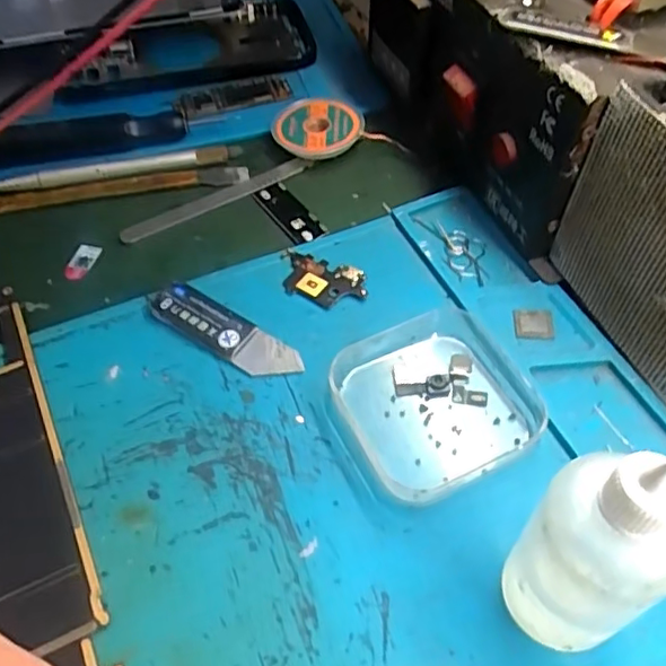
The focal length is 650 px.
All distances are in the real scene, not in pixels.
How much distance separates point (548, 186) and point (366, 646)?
172mm

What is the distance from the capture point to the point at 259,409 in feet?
0.779

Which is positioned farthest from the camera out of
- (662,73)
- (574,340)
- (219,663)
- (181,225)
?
(181,225)

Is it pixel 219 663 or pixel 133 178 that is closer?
pixel 219 663

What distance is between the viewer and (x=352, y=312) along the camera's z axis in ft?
0.864

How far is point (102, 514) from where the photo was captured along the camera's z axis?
0.215m

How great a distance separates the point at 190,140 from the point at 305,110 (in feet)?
0.195

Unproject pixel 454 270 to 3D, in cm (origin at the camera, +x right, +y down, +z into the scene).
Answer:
(5.2, -2.7, 27.6)

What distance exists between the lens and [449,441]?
0.226 m

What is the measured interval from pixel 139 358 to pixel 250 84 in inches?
7.13

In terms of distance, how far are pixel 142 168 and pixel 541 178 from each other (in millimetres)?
185

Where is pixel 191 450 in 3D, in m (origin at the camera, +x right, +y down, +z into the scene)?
(-0.050, 0.041, 0.228)

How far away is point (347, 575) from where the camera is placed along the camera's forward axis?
0.658 feet

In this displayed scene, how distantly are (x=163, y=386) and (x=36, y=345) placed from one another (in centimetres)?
5.6

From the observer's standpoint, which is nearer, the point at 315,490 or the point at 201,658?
the point at 201,658

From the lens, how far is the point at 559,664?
184 millimetres

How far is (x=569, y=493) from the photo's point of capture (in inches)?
6.03

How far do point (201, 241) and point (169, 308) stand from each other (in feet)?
0.148

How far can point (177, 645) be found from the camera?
0.623ft

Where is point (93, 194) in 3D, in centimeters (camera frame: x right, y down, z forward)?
(-11.5, -6.6, 31.1)

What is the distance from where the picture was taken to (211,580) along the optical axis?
0.202 m

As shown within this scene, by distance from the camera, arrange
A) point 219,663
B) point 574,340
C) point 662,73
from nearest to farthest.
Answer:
point 219,663, point 662,73, point 574,340

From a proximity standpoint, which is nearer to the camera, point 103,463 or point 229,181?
point 103,463
